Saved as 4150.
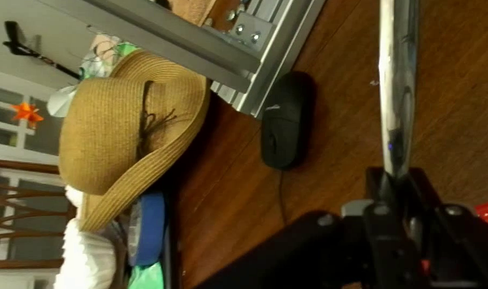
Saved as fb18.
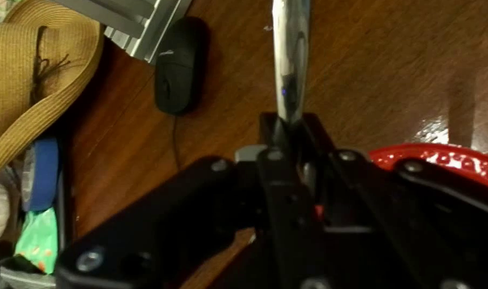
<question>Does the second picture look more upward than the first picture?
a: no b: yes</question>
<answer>a: no</answer>
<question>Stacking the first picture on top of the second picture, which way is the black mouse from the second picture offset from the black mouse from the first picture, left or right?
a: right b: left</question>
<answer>b: left</answer>
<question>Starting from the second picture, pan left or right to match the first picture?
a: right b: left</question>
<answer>b: left</answer>
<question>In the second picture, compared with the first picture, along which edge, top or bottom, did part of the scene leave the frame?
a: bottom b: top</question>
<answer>b: top</answer>
